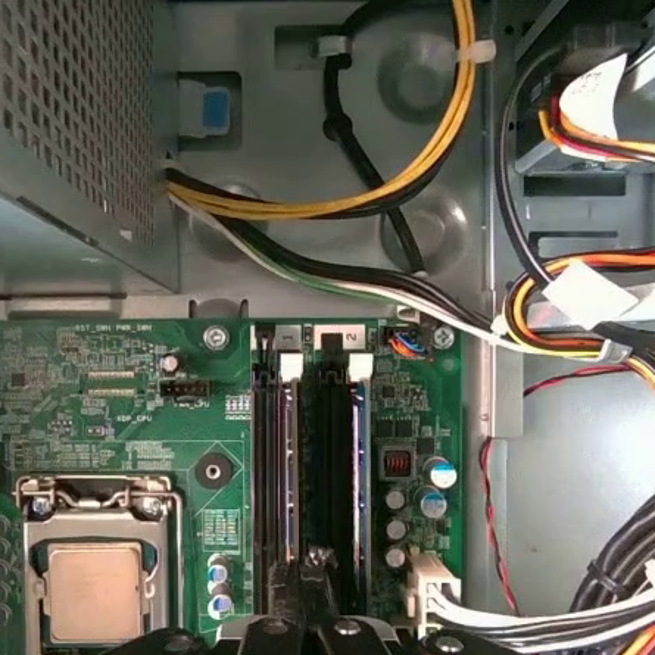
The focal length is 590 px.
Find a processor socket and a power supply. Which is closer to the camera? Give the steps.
Processor socket: at (93, 589), depth ≈ 18.4 cm
Power supply: at (13, 117), depth ≈ 7.2 cm
Compare the depths: 7.2 < 18.4
Closer: power supply
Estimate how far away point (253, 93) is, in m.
0.20
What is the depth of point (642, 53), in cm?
12.2
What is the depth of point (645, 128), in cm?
14.2
